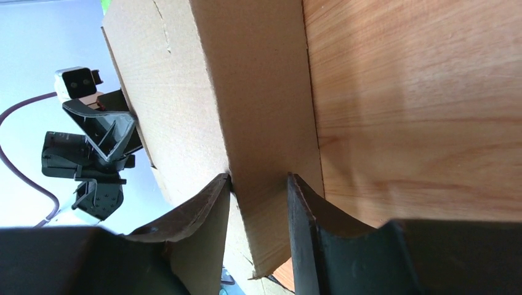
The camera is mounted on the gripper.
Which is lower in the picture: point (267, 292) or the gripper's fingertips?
Point (267, 292) is lower in the picture.
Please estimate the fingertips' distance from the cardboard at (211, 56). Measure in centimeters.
My estimate: 6.9 cm.
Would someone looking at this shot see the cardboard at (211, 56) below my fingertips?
No.
